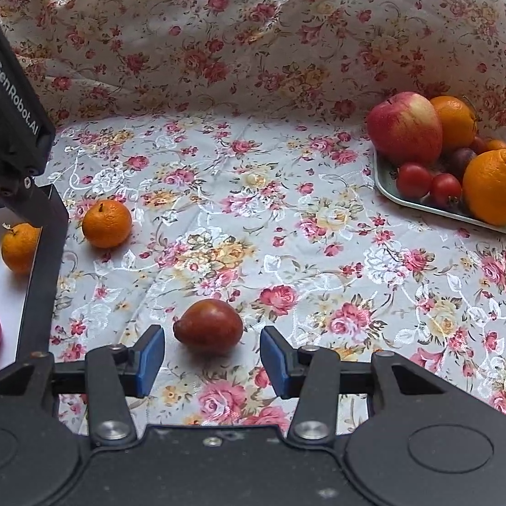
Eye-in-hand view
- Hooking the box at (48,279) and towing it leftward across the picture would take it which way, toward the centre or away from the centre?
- away from the centre
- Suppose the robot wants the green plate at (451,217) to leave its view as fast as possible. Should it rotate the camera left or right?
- left
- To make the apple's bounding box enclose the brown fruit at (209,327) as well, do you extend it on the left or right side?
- left
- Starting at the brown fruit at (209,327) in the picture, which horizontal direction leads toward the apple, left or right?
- right
